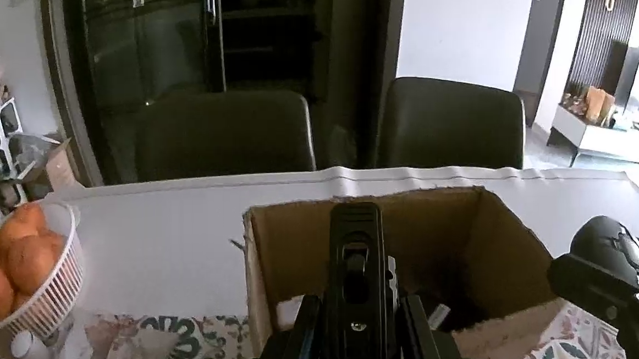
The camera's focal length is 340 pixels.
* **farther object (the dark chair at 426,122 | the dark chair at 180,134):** the dark chair at 426,122
